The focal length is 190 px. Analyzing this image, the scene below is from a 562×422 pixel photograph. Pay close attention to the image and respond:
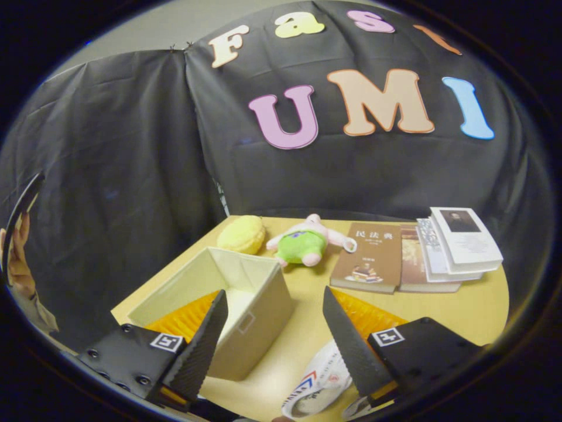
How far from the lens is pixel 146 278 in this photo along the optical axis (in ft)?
2.379

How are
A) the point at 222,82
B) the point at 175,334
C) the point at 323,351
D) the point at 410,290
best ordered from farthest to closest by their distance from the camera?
the point at 222,82 → the point at 410,290 → the point at 323,351 → the point at 175,334

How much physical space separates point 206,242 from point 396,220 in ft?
2.774

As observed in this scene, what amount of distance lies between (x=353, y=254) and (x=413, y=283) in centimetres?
19.1

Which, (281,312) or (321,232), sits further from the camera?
(321,232)

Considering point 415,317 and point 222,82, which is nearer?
point 415,317

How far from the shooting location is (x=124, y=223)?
65.4cm

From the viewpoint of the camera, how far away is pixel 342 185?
0.790m

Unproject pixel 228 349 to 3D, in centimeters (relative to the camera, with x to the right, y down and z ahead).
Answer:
(-7.2, 21.8, 19.0)

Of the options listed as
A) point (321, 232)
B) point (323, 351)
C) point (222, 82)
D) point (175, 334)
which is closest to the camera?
point (175, 334)

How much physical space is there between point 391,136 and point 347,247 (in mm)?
504

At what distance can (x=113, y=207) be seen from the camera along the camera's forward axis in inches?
23.91

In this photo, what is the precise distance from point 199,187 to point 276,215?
1.553 feet

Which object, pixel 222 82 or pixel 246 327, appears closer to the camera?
pixel 246 327

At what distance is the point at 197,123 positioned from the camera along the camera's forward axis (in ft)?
3.079

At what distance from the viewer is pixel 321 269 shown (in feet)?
1.626

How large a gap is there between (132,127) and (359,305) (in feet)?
3.486

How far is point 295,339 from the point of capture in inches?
12.29

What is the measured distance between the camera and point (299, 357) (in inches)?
10.46

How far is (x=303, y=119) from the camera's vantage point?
71.9 cm

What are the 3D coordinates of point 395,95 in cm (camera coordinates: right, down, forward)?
(42.3, -49.1, 48.4)

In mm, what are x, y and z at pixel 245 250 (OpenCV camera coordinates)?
(-115, 147, 604)

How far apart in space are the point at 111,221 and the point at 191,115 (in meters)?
0.776
